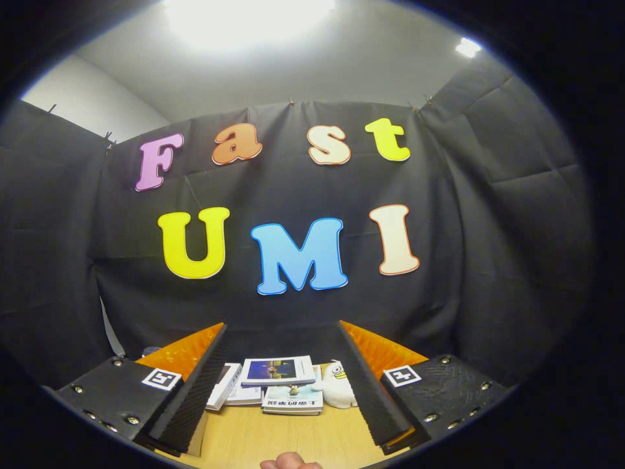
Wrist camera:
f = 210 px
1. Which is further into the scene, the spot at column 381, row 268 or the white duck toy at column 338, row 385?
the spot at column 381, row 268
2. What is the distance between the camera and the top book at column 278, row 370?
55.9cm
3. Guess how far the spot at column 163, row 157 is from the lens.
90.0cm
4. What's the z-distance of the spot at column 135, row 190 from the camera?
84.6cm
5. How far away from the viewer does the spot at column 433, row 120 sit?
85.9cm
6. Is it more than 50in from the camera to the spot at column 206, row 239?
nope
